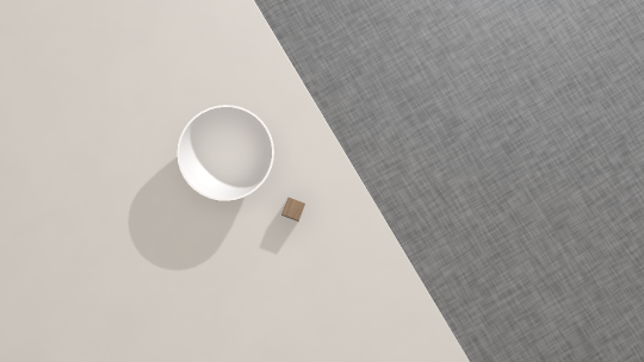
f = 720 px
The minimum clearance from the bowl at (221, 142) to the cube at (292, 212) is 4.3 centimeters.
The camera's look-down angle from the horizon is 83°.
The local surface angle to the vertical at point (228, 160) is 90°.
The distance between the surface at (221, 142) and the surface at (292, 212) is 14.9 centimeters.
